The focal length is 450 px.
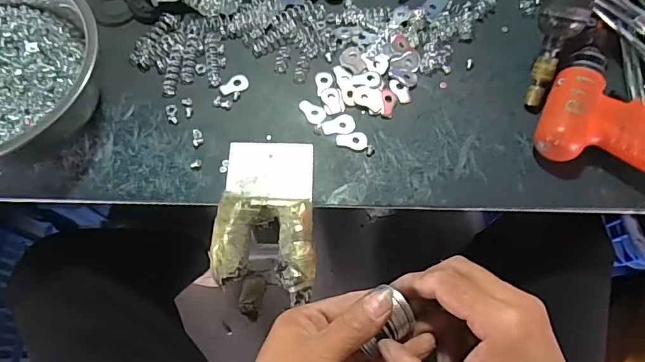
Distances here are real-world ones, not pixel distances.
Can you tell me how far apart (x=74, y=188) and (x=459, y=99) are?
359mm

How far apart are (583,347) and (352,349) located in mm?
335

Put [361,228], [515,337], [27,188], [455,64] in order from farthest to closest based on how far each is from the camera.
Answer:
[361,228]
[455,64]
[27,188]
[515,337]

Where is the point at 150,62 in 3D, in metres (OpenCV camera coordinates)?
(-0.165, -0.114, 0.435)

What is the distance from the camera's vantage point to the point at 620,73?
45.4 centimetres

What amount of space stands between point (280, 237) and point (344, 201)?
0.072 m

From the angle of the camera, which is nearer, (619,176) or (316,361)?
(316,361)

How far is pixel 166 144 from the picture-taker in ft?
1.343

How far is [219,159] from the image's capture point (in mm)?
403

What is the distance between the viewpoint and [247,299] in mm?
470

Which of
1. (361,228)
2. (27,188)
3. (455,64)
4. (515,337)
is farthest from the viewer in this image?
(361,228)

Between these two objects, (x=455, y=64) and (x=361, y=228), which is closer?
(x=455, y=64)

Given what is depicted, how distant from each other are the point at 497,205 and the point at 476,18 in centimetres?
20.4

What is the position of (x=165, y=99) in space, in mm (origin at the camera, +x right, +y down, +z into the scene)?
(-148, -76, 425)

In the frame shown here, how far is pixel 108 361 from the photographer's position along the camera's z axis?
1.394 feet

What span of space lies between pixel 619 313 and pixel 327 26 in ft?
1.942

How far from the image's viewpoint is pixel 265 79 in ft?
1.437

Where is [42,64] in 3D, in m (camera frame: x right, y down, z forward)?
(-0.247, -0.103, 0.400)

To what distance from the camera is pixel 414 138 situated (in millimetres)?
419

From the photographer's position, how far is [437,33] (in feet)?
1.501

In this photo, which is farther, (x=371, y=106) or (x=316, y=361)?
(x=371, y=106)

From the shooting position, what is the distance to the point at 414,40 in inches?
17.83

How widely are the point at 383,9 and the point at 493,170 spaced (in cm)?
20.0
